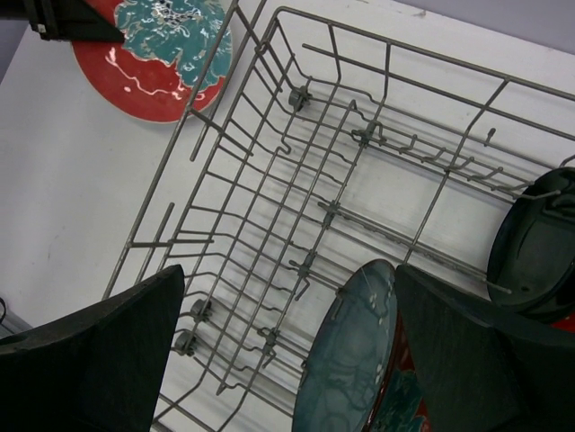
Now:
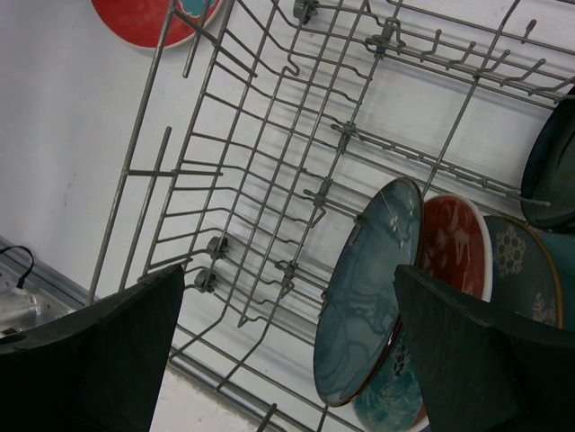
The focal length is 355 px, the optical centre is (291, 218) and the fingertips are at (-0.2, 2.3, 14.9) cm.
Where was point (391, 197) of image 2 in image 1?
[371, 273]
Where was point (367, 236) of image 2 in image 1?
[348, 309]
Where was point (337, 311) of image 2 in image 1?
[316, 382]
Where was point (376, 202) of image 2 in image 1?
[358, 278]
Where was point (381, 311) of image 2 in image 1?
[361, 385]
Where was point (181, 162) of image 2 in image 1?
[178, 232]
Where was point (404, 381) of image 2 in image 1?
out of view
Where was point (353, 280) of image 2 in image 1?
[334, 351]
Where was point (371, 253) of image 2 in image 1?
[352, 325]
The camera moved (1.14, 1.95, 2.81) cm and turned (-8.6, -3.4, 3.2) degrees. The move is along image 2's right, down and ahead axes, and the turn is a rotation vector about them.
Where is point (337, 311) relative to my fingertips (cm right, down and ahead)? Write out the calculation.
In image 1: (316, 382)
Lens distortion: small, but there's too little parallax to triangulate reliably
Estimated depth ≈ 33.2 cm
Right of the camera = (x − centre x) × depth ÷ focal length = (337 − 291) × 33.2 ÷ 355 = 4.3 cm
Down from the camera = (y − centre y) × depth ÷ focal length = (311 − 218) × 33.2 ÷ 355 = 8.7 cm
From the fingertips = (right, down, depth) − fingertips = (4.3, 8.7, 33.2) − (-0.2, 2.3, 14.9) = (4.5, 6.4, 18.3) cm
Is that point where the fingertips would close? no
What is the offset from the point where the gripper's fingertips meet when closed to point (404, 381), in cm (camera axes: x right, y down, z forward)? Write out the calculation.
In image 1: out of view, so can't triangulate
Estimated depth ≈ 29.0 cm
Right of the camera = (x − centre x) × depth ÷ focal length = (404 − 291) × 29.0 ÷ 355 = 9.2 cm
Down from the camera = (y − centre y) × depth ÷ focal length = (381 − 218) × 29.0 ÷ 355 = 13.3 cm
From the fingertips = (right, down, depth) − fingertips = (9.2, 13.3, 29.0) − (-0.2, 2.3, 14.9) = (9.4, 11.0, 14.1) cm
Is that point where the fingertips would close? no
